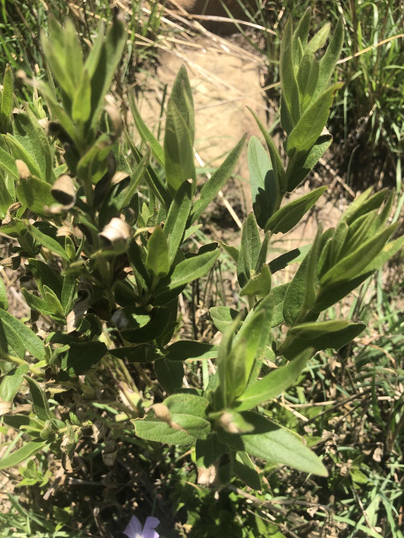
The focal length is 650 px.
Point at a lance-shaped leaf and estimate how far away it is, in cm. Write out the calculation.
Pixel: (105, 66)
Edge pixels: (86, 130), (119, 14)
Size in pixels = √((119 - 86)² + (130 - 14)²) = 121 px
Physical size ≈ 6.5 cm
Depth = focal length × physical size / size in pixels = 650 × 6.5 / 121 = 34.9 cm
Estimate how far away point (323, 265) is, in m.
0.430
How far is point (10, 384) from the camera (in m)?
0.454
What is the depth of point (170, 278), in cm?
45.1
